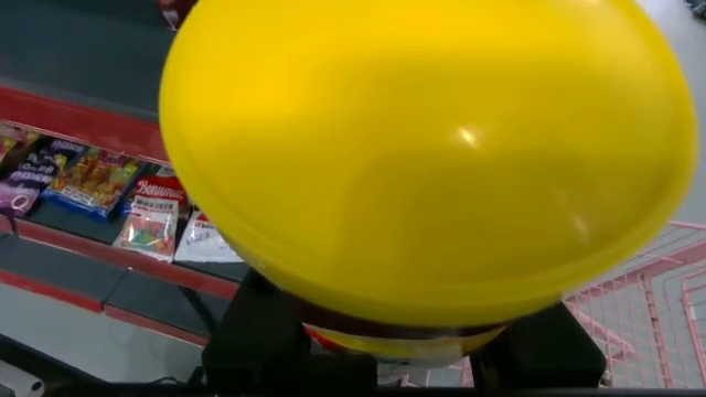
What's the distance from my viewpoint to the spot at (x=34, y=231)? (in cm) about 74.0 cm
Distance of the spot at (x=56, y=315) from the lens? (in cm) about 108.4 cm
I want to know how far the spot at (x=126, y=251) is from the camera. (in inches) about 27.8 in
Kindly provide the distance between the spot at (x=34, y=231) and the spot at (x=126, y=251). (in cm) about 21.2 cm
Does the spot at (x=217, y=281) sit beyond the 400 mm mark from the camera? yes
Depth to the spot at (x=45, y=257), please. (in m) about 1.115 m
